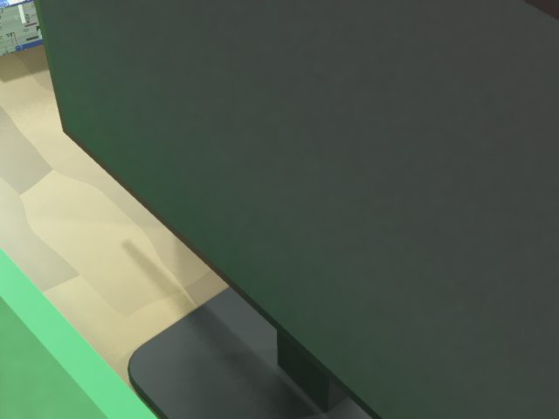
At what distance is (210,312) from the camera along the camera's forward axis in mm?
778

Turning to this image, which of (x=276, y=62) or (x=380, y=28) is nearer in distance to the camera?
(x=380, y=28)

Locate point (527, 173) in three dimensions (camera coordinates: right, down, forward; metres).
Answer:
(0.101, -0.015, 0.407)

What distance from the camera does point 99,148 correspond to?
2.562ft

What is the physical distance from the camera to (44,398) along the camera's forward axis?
664 millimetres

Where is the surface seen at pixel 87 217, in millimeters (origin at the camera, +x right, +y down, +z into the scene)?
(-165, 7, 861)

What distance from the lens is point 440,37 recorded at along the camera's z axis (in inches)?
16.04

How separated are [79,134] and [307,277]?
0.909 ft

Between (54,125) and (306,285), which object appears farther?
(54,125)

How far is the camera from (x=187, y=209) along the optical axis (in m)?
0.70

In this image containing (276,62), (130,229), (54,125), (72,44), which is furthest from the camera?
(54,125)

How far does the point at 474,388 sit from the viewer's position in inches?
20.61

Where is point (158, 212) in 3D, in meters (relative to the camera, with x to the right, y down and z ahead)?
(-0.091, 0.002, 0.750)

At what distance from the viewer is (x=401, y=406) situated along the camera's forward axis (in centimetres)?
59.9

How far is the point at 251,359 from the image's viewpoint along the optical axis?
2.452 feet

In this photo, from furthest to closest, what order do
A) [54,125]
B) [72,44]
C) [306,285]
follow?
[54,125] → [72,44] → [306,285]

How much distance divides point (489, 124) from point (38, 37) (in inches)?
27.85

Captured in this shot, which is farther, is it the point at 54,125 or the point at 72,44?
the point at 54,125

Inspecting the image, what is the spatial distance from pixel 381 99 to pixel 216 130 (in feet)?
0.56

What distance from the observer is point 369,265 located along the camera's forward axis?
0.54m

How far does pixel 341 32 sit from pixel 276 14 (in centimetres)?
4.8

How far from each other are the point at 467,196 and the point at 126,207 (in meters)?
0.48

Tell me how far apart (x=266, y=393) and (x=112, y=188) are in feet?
0.85
